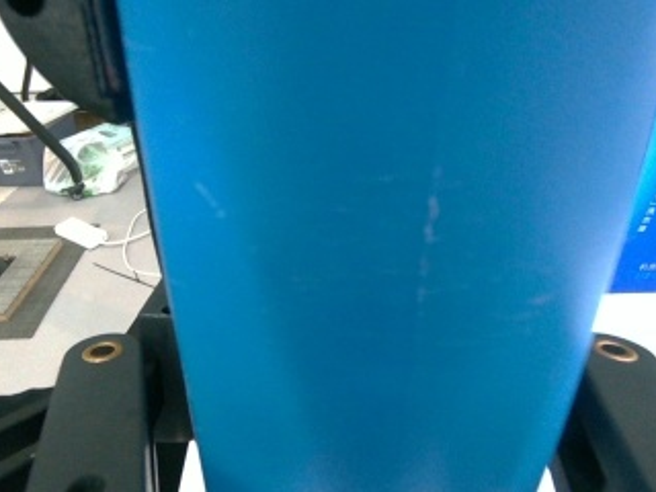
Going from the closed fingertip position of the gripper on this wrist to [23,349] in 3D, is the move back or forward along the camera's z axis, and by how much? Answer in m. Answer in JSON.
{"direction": "forward", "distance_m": 1.108}

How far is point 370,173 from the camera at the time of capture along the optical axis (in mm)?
40

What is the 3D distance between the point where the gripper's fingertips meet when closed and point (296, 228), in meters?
0.07

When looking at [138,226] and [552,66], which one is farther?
[138,226]

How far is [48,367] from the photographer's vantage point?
117.1 cm

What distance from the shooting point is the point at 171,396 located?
0.08m

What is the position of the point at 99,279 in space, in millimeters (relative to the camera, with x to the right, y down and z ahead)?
(-812, 120, 1507)

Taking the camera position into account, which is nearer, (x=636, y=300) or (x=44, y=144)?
(x=636, y=300)

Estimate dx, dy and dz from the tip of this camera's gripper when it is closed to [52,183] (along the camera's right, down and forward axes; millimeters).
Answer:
(-1394, -326, 2011)

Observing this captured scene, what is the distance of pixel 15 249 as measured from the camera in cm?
165.6

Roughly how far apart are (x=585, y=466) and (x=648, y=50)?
59mm

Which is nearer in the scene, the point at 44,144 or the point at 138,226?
the point at 138,226

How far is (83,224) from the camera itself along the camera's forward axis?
71.30 inches

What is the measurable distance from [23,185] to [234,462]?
2687 mm

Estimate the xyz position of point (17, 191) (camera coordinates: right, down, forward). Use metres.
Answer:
(-1.576, -0.277, 2.110)

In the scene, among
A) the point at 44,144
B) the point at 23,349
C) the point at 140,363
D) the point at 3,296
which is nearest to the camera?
the point at 140,363

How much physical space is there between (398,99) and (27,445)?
0.07m

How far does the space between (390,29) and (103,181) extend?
8.030 ft

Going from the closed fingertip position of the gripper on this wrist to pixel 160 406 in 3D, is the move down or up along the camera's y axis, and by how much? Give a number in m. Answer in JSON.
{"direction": "down", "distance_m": 0.019}

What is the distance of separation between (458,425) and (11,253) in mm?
2024

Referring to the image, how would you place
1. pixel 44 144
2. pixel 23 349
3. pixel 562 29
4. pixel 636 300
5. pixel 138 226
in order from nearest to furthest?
pixel 562 29 → pixel 636 300 → pixel 23 349 → pixel 138 226 → pixel 44 144

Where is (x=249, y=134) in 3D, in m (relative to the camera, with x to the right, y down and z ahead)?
(-0.007, -0.010, 0.038)

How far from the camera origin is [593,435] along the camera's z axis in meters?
0.07

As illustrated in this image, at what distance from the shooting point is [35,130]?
193.0 centimetres

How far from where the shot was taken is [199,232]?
0.143 ft

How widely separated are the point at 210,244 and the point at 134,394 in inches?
1.33

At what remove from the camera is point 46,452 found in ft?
0.17
